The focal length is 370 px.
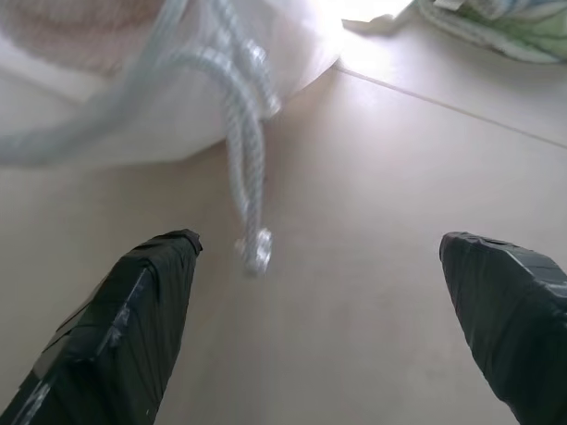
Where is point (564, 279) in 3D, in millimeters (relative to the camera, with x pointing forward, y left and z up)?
(64, -50, -12)

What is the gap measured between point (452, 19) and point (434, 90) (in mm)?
112

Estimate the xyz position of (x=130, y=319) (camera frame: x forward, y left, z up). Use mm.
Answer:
(61, 25, -18)

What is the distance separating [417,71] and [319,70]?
0.245 feet

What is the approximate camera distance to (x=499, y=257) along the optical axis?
7.5 centimetres

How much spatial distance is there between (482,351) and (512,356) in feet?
0.03

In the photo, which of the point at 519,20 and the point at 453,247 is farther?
the point at 519,20

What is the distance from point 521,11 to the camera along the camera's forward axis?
0.28m

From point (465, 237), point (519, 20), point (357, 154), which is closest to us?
point (465, 237)

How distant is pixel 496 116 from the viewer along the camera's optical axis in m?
0.23

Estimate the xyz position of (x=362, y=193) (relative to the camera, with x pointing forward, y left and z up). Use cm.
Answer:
(17.4, -3.8, 0.9)

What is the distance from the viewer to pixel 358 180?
0.18 metres

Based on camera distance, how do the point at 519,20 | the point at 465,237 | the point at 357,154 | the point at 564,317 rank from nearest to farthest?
the point at 564,317, the point at 465,237, the point at 357,154, the point at 519,20

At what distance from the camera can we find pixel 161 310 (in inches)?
2.88

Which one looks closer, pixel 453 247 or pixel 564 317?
pixel 564 317

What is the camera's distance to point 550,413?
61mm

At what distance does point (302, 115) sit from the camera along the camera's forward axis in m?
0.21

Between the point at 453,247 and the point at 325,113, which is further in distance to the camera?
the point at 325,113

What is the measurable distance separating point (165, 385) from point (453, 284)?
0.07 metres

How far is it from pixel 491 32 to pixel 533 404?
0.32m

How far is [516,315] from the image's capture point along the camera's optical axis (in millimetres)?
68

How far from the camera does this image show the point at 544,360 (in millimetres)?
61
